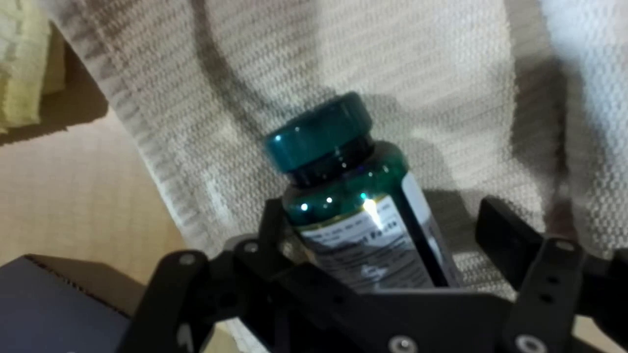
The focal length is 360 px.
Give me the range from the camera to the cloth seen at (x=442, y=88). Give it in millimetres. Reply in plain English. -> It's about 154 millimeters away.
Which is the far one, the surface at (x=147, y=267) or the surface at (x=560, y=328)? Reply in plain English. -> The surface at (x=147, y=267) lies farther out.
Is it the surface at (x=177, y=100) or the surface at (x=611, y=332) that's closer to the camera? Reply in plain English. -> Going with the surface at (x=611, y=332).
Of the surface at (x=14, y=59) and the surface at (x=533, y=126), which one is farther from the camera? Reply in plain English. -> The surface at (x=533, y=126) sits farther back.
